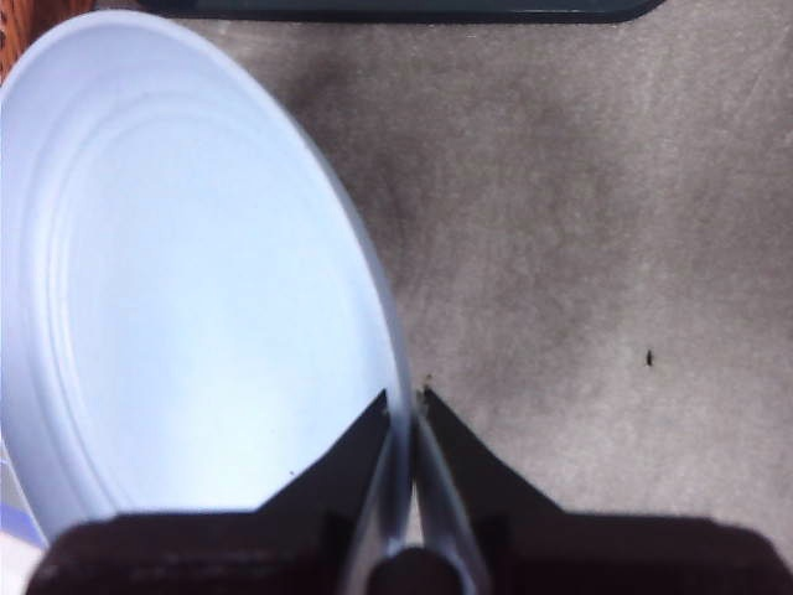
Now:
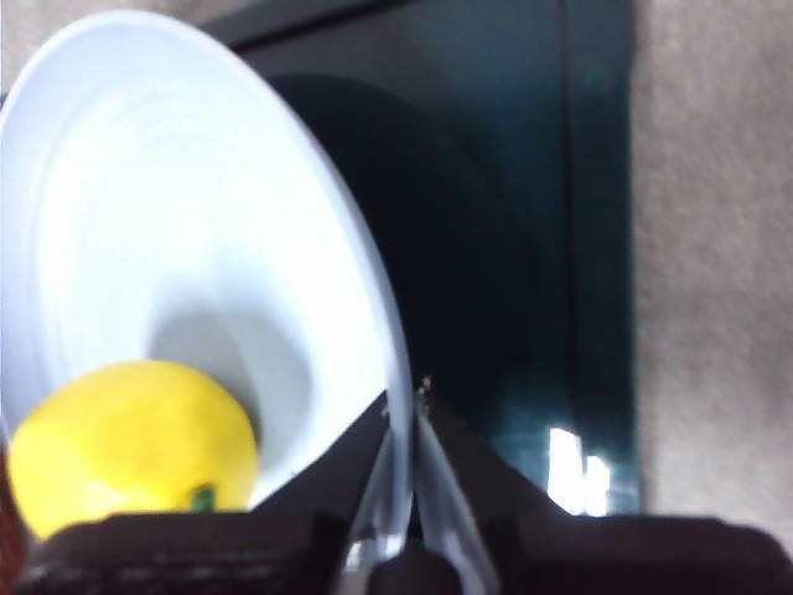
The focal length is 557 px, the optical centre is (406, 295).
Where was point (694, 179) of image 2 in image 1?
out of view
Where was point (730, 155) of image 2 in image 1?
out of view
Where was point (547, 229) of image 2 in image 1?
out of view
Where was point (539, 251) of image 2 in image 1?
out of view
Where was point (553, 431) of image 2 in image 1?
out of view
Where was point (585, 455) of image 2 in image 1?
out of view
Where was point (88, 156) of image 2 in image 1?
out of view
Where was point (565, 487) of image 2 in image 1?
out of view
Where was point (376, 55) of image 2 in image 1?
out of view
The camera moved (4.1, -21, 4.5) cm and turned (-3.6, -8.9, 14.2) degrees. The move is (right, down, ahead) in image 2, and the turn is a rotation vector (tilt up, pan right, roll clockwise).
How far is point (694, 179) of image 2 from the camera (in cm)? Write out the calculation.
Same point in image 1: out of view, so can't triangulate
Estimated depth ≈ 11.9 cm
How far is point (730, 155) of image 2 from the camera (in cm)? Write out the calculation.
Same point in image 1: out of view, so can't triangulate
Estimated depth ≈ 11.6 cm
